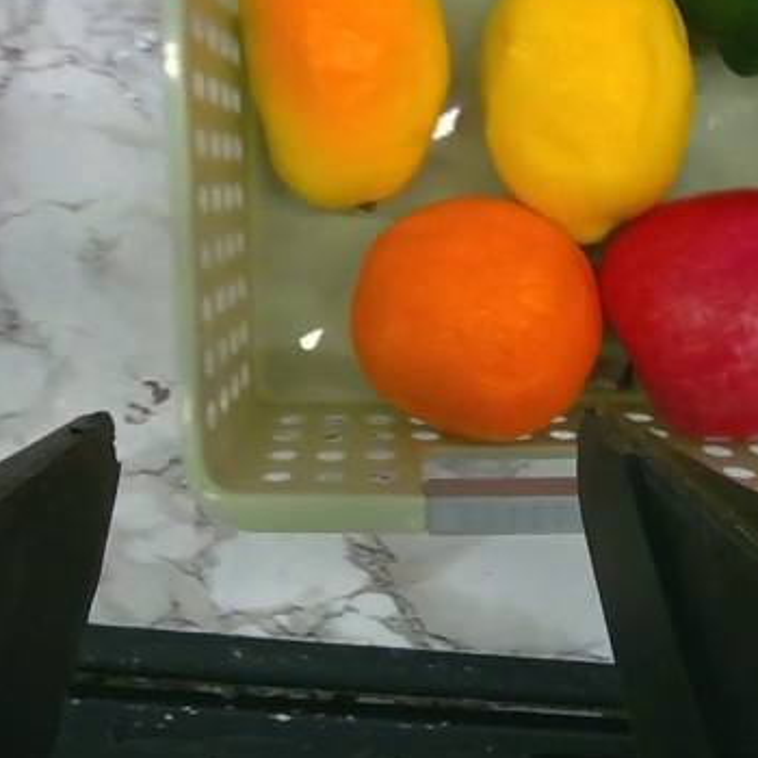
If the image were flipped top to bottom before planning, on which side, left or right, would the red fruit at (735, 293) appear?
(A) left (B) right
(B)
If the camera were centred on the orange at (475, 299) and should pan to centre the red fruit at (735, 293), which pan direction would be an error, left or right?
(A) left (B) right
(A)
